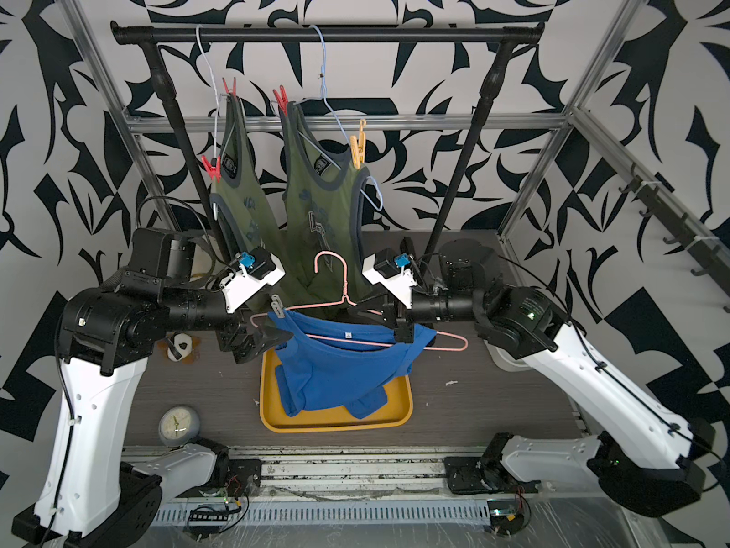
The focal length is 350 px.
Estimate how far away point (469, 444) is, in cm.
80.3
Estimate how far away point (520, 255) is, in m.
1.205
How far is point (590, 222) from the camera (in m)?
0.880
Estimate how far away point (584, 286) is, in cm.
89.8
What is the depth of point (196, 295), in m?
0.446
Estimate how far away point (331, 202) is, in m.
0.715
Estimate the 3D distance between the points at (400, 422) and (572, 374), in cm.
43.2
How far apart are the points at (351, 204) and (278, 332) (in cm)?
29.7
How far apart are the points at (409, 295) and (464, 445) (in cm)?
51.4
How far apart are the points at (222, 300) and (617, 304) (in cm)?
86.9
